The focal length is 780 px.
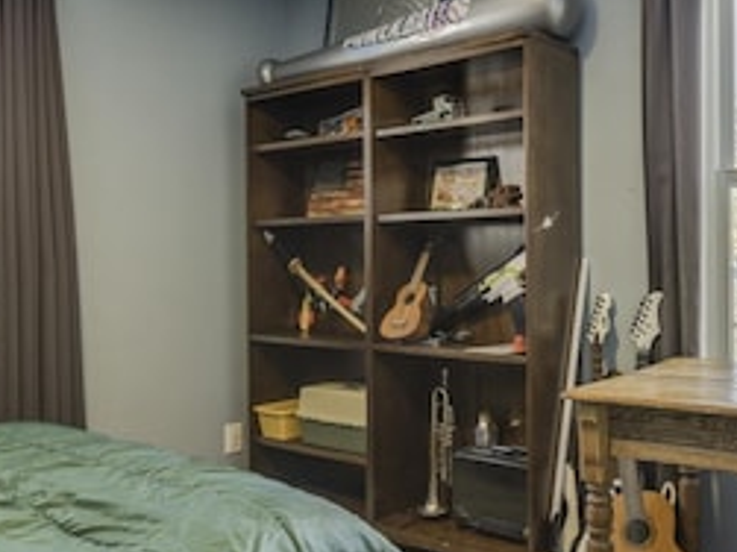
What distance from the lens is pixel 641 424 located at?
5.59 feet

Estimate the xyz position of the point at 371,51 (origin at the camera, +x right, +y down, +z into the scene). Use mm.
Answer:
(42, -838, 2998)

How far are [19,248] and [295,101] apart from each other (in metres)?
1.22

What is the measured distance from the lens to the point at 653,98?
230 centimetres

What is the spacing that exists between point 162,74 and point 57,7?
44 centimetres

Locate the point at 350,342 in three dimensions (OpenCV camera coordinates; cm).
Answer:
(-3, 26, 317)

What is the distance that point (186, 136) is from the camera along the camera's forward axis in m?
3.57

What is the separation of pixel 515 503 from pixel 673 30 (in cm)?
164

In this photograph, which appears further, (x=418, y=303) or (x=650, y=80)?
(x=418, y=303)

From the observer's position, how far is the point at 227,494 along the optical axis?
1717 millimetres

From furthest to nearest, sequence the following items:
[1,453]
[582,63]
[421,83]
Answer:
[421,83] → [582,63] → [1,453]

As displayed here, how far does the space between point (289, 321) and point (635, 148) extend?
1.86m

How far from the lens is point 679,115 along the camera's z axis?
2251mm

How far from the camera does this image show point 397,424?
3096 mm

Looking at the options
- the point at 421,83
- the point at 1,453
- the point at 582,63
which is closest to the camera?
the point at 1,453

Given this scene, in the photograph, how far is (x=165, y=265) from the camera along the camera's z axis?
139 inches

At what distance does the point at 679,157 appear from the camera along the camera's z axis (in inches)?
88.5

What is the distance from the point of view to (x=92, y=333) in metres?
3.33

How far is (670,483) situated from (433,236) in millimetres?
1383

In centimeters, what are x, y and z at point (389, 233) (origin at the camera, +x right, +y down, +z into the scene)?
(11, -17, 310)

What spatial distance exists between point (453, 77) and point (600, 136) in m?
0.70

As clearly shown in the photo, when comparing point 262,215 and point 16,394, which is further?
point 262,215
